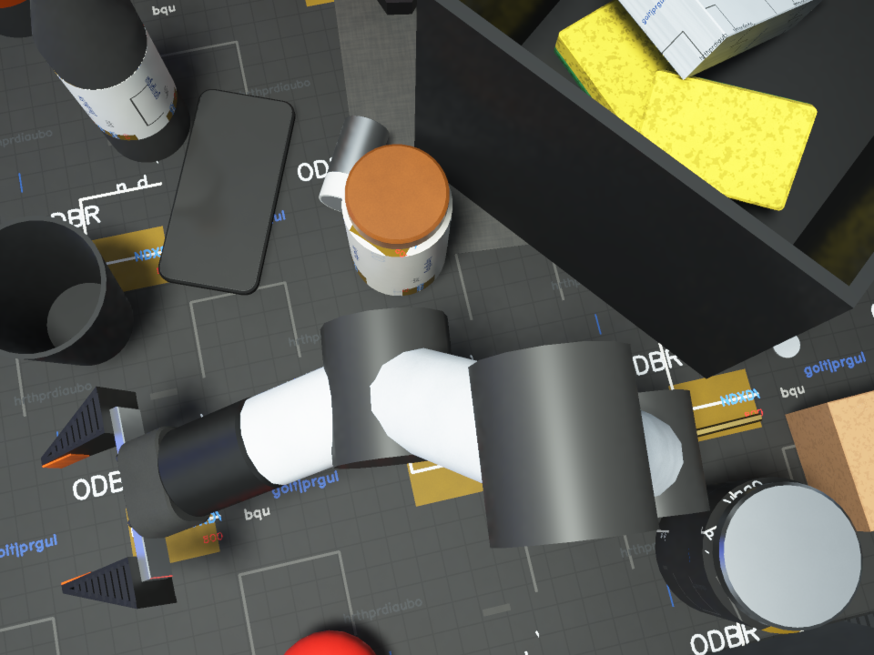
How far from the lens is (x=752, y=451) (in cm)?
64.1

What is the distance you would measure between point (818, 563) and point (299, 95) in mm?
463

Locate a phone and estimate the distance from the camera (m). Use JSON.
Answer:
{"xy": [228, 192], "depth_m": 0.659}

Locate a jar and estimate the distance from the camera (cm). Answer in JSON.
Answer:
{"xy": [397, 218], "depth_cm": 53.9}

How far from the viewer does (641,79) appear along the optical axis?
66.3 cm

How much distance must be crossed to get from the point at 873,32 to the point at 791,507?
1.316 feet

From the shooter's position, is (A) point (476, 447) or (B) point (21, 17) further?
(B) point (21, 17)

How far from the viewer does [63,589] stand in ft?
1.609

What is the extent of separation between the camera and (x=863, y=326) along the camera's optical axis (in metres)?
0.662

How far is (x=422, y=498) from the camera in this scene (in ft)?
2.062

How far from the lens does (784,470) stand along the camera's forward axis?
63.9 centimetres

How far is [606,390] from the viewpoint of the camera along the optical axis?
31.9 centimetres

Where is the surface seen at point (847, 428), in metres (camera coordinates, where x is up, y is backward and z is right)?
(-0.062, -0.578, 0.253)

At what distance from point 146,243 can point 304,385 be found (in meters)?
0.277

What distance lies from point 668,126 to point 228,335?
0.329m

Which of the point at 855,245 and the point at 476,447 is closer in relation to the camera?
the point at 476,447

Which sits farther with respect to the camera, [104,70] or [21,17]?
[21,17]

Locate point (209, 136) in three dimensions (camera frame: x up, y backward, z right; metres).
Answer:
(0.136, -0.668, -0.162)

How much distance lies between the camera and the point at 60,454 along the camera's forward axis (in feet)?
1.652
